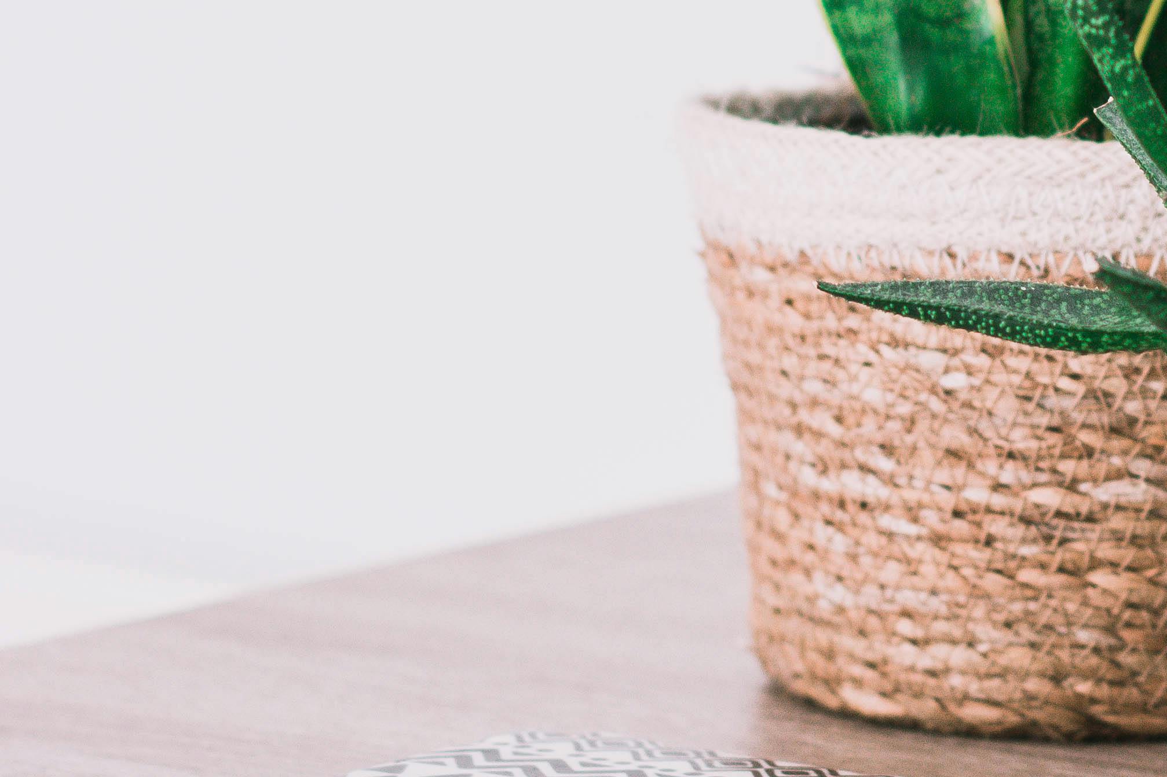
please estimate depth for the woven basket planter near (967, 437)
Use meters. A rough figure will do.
0.81 metres
